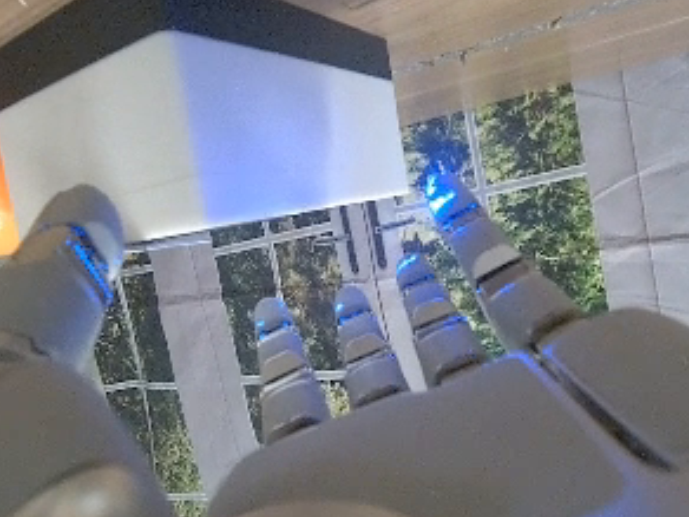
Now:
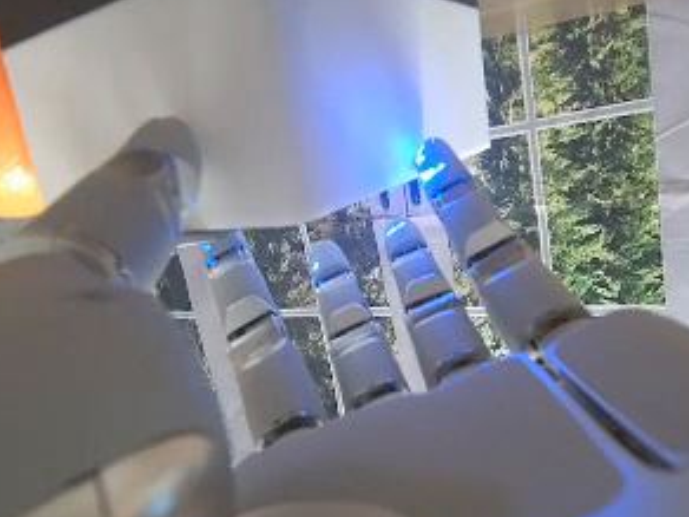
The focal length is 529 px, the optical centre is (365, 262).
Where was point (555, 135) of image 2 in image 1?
[504, 200]
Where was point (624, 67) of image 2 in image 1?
[558, 137]
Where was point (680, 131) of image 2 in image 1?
[613, 192]
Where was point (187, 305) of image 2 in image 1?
[171, 376]
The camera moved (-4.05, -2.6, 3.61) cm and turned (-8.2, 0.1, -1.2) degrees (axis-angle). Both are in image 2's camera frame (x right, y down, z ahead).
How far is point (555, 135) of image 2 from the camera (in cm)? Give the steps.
Match in image 1: (504, 200)
Lens distortion: small, but non-square pixels can throw off triangulation
Depth by eye ≈ 56.7 cm
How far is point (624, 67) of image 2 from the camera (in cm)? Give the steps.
Match in image 1: (558, 137)
Lens distortion: small, but non-square pixels can throw off triangulation
Depth by eye ≈ 52.1 cm
